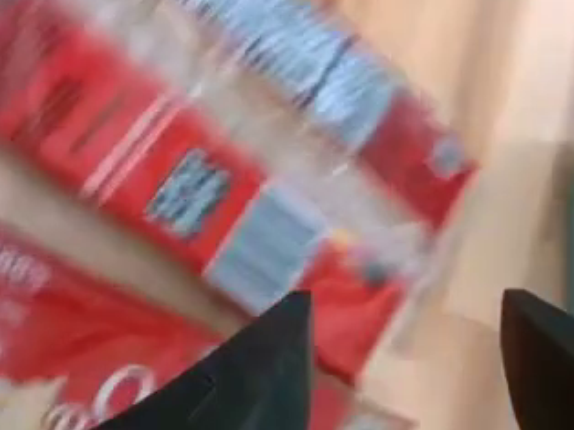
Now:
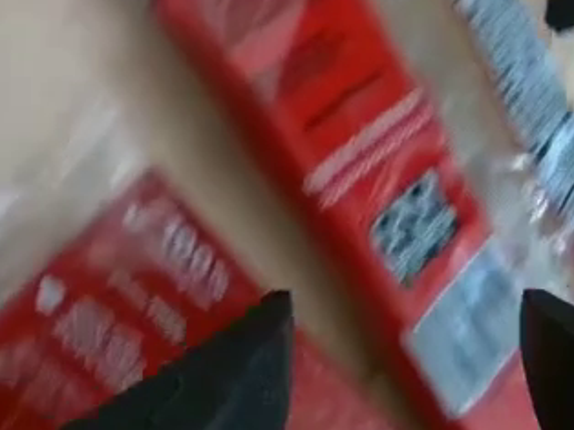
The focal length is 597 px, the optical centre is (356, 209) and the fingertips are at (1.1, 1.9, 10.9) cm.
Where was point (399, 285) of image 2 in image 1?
[187, 238]
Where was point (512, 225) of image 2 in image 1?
[287, 166]
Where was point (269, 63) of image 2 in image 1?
[24, 115]
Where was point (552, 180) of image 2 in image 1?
[332, 103]
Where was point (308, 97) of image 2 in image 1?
[67, 129]
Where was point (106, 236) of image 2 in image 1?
out of view
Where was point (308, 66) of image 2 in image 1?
[60, 107]
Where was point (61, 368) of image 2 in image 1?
out of view
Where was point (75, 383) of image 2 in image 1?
out of view
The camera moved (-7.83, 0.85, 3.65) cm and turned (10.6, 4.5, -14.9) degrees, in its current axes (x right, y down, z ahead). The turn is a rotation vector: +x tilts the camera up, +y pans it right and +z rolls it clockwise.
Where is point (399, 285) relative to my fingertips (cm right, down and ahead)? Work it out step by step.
Same point in image 1: (187, 238)
Lens distortion: small
Corrected for the turn = (187, 238) rotated by (-10.6, -4.5, 14.9) degrees = (115, 299)
Parallax in x = 115 - 399 = -284 px
Pixels from centre = 115 - 356 = -241 px
Depth = (focal length * move right - pixels from centre * move ahead) / parallax = (597 * (-7.83) - (-241) * 3.65) / (-284) = (-4674.51 - (-879.65)) / (-284) = -3794.86 / (-284) = 13.4 cm
Right of the camera = (x - centre x) * depth / focal length = (399 - 356) * 13.4 / 597 = 1.0 cm
Down from the camera = (y - centre y) * depth / focal length = (285 - 209) * 13.4 / 597 = 1.7 cm
Offset = (right, down, depth) - fingertips = (1.0, 1.7, 13.4) - (1.1, 1.9, 10.9) = (-0.1, -0.2, 2.5) cm
If I closed now, would that point be between the fingertips? no
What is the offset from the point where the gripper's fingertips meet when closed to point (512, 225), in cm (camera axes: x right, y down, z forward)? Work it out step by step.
Same point in image 1: (287, 166)
Lens distortion: small
Corrected for the turn = (287, 166) rotated by (-10.6, -4.5, 14.9) degrees = (238, 253)
Parallax in x = 238 - 512 = -274 px
Pixels from centre = 238 - 356 = -118 px
Depth = (focal length * move right - pixels from centre * move ahead) / parallax = (597 * (-7.83) - (-118) * 3.65) / (-274) = (-4674.51 - (-430.7)) / (-274) = -4243.81 / (-274) = 15.5 cm
Right of the camera = (x - centre x) * depth / focal length = (512 - 356) * 15.5 / 597 = 4.1 cm
Down from the camera = (y - centre y) * depth / focal length = (225 - 209) * 15.5 / 597 = 0.4 cm
Offset = (right, down, depth) - fingertips = (4.1, 0.4, 15.5) - (1.1, 1.9, 10.9) = (3.0, -1.5, 4.6) cm
If I closed now, would that point be between the fingertips? no
